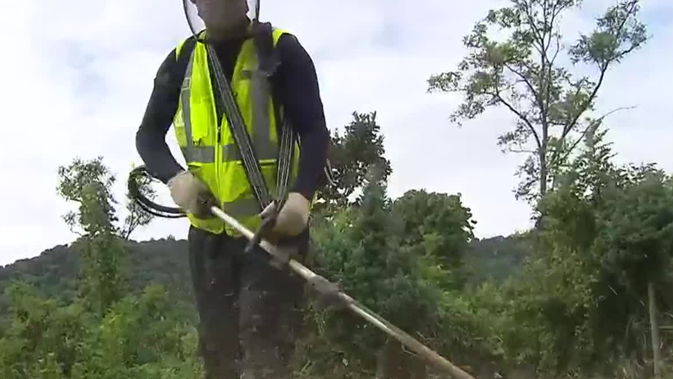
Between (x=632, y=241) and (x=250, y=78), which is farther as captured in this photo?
(x=632, y=241)

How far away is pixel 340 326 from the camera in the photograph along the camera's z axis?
12.7ft

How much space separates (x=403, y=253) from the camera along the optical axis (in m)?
4.26

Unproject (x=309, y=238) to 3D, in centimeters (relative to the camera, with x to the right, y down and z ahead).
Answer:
(-7, 14, 298)

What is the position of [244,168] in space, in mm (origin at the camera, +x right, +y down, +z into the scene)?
(-233, -54, 2698)

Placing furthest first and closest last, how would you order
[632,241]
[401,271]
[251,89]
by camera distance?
[401,271] > [632,241] > [251,89]

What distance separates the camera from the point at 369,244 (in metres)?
4.18

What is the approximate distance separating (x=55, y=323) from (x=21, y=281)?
0.27 metres

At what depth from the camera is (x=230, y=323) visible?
9.11ft

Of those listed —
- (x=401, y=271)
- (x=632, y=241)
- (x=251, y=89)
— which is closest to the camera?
(x=251, y=89)

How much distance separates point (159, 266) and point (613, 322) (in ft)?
5.30

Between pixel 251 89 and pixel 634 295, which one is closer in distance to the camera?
pixel 251 89

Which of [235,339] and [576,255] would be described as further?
[576,255]

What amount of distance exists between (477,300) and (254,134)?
1.92m

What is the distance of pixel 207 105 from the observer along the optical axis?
2.73 meters

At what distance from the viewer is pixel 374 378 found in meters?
4.31

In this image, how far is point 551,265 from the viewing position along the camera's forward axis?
3.93 metres

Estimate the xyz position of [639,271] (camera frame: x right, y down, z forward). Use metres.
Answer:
(1.00, 0.27, 3.56)

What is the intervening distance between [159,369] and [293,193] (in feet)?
5.20

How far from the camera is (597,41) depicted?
3.70 m

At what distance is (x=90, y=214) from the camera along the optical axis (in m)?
4.16

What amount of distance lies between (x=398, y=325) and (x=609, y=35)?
4.33 ft

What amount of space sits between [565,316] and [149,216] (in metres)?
1.54
